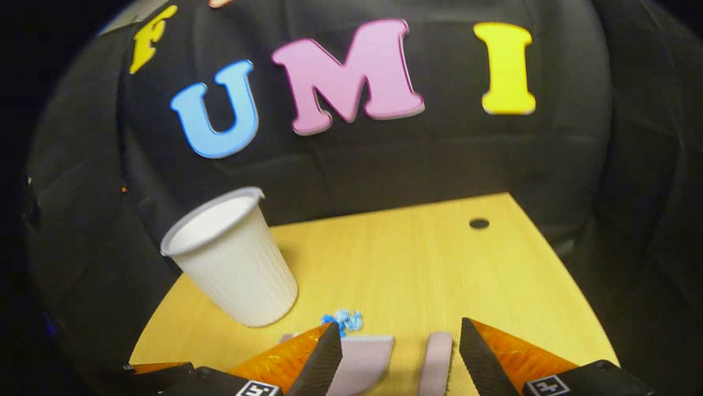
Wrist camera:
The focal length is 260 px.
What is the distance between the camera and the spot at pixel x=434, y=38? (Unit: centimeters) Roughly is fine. 48
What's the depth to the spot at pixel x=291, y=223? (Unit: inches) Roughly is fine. 32
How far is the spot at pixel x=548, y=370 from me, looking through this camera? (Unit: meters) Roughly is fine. 0.05
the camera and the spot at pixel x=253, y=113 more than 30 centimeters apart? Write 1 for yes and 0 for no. 1
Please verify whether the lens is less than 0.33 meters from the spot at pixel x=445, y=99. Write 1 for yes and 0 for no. 0
